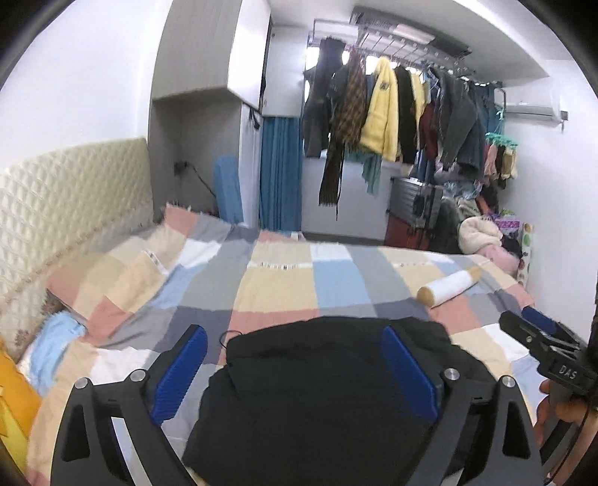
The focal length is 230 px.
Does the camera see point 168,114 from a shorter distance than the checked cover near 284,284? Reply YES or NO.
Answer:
NO
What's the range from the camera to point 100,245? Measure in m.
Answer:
0.683 metres
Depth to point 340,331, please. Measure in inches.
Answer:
15.1 inches
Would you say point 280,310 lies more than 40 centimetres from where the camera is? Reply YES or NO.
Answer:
YES
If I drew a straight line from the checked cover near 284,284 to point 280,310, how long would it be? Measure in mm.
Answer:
126 millimetres
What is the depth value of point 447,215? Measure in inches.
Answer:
67.9 inches
